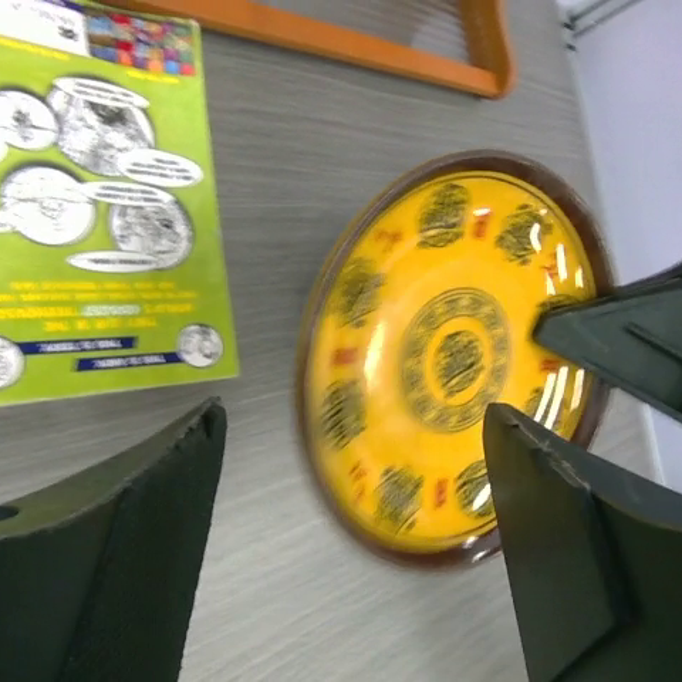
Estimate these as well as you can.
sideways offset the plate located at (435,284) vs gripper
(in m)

Maybe 0.027 m right.

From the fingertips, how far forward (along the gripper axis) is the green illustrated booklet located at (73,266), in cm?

Roughly 10.7 cm.

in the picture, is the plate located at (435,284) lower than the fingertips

No.

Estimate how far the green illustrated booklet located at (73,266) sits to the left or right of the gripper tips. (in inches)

Should be 5.2 in left.

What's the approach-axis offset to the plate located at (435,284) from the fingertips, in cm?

6.4 cm ahead.

